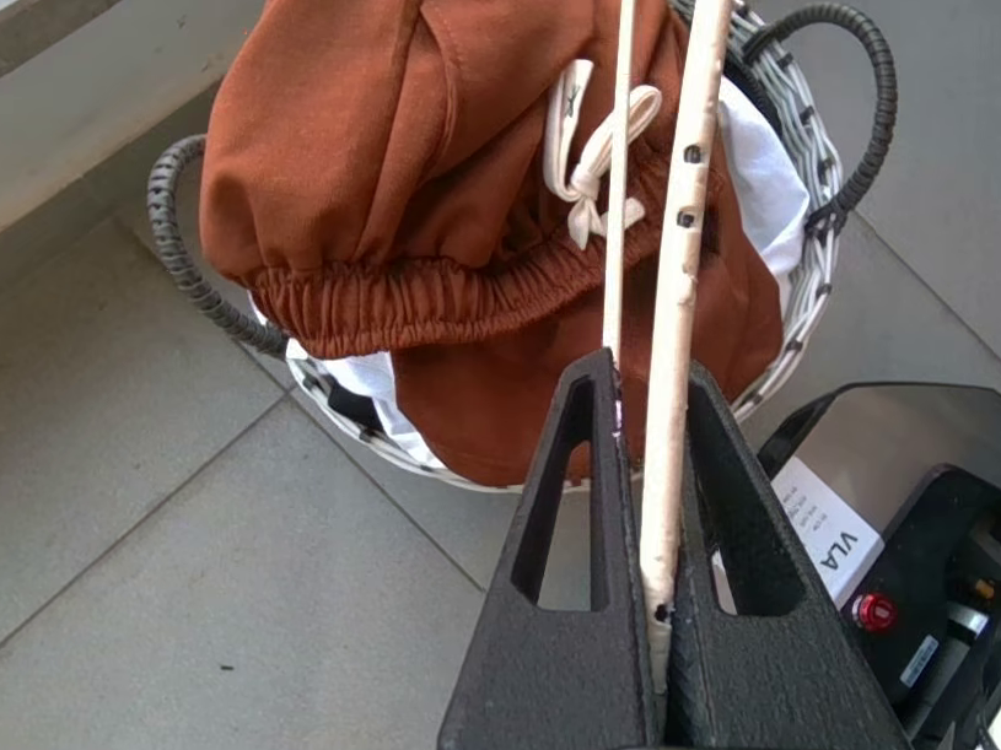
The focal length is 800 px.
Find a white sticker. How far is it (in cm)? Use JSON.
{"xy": [841, 543], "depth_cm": 58.5}
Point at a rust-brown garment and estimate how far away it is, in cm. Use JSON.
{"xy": [383, 221], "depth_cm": 32.5}
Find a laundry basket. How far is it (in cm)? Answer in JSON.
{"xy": [760, 68], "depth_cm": 55.3}
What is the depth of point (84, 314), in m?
0.744
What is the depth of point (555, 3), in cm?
36.6
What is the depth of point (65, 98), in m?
0.621
